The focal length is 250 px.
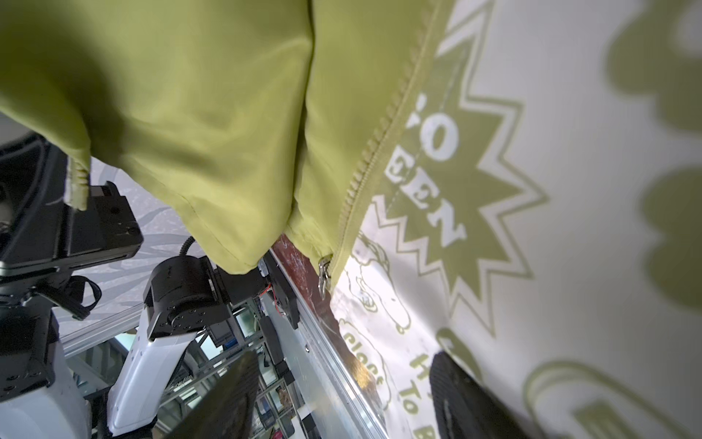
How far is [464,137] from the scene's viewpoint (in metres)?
0.061

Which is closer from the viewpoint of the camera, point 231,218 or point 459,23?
point 459,23

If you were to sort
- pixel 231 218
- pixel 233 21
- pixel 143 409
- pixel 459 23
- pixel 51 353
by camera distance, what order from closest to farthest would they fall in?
pixel 459 23 → pixel 233 21 → pixel 231 218 → pixel 51 353 → pixel 143 409

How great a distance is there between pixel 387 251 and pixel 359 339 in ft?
0.265

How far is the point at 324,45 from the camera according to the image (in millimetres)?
86

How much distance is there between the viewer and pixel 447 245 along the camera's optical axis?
0.249 feet

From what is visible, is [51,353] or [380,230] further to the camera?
[51,353]

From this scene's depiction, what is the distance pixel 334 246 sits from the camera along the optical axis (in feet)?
0.445

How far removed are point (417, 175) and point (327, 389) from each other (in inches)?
12.02

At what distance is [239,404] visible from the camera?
7.6 cm

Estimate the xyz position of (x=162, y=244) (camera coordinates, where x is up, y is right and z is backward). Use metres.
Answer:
(-0.051, -0.433, -0.594)

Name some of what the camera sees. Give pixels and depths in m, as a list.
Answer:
- zipper tape (78, 182): 0.129 m

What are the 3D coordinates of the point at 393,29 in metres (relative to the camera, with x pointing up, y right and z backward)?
(0.046, 0.013, -0.063)

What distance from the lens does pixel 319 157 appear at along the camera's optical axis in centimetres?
11.6

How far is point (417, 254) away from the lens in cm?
8.8

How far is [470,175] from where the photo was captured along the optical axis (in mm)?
63

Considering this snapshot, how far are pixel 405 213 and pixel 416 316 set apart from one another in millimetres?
41

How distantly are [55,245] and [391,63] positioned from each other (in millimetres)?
208
